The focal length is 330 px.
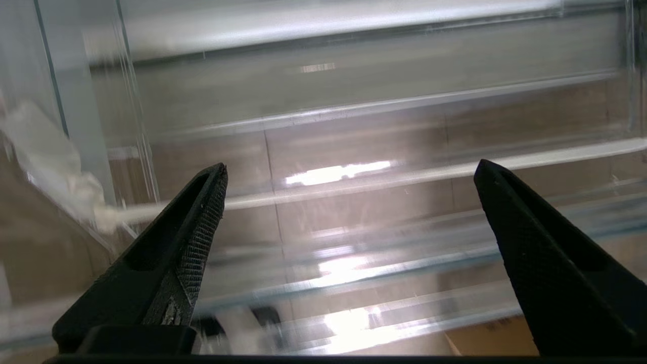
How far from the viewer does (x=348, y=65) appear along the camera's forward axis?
30.3 centimetres

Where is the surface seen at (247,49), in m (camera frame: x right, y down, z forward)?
(-0.069, -0.115, 0.293)

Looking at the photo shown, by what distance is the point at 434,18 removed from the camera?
29.7cm

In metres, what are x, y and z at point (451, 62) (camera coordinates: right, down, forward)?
(0.120, -0.111, 0.312)

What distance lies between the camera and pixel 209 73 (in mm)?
296

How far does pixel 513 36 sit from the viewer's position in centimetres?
31.1

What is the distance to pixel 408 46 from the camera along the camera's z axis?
0.304 m

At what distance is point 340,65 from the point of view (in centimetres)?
30.2

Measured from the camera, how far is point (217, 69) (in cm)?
29.5

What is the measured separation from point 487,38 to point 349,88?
137mm

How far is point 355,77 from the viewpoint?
306 mm

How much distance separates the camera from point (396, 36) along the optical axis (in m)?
0.300

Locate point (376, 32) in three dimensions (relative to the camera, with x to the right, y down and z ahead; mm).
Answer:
(47, -132, 298)

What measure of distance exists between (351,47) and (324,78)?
1.43 inches
